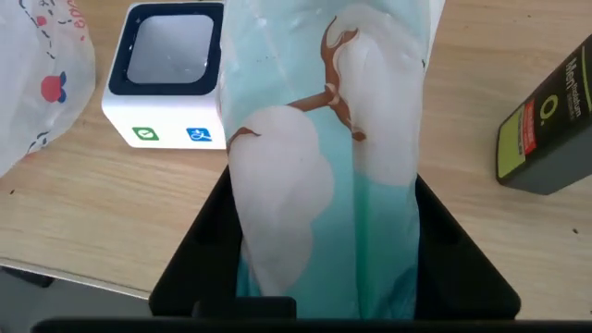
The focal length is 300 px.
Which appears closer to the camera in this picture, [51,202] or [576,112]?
[576,112]

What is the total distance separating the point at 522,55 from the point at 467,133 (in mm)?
113

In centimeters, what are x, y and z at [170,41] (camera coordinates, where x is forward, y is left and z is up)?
(24.9, 10.3, 10.5)

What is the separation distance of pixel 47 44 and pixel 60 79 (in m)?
0.029

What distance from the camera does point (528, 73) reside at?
28.6 centimetres

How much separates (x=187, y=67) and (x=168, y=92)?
0.086 feet

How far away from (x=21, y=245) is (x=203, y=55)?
0.716 ft

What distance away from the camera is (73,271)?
239 mm

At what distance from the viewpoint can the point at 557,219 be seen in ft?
0.743

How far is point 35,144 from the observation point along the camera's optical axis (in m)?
0.261

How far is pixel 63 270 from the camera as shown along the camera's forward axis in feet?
0.789

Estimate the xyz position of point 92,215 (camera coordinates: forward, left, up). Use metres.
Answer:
(0.256, 0.172, -0.040)

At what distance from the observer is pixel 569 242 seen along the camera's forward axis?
21.9 cm

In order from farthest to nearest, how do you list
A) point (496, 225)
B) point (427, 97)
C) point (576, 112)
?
point (427, 97) → point (496, 225) → point (576, 112)

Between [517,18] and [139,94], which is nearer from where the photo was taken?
[139,94]

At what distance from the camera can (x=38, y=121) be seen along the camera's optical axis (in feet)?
0.850

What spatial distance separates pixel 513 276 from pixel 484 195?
60 mm

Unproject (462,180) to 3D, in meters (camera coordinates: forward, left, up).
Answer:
(0.244, -0.135, -0.010)

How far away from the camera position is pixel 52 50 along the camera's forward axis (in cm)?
26.4

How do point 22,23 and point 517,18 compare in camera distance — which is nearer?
point 22,23

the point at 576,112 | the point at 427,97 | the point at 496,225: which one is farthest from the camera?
the point at 427,97

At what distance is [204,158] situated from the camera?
0.880 ft

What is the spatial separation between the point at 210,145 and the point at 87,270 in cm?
13.7
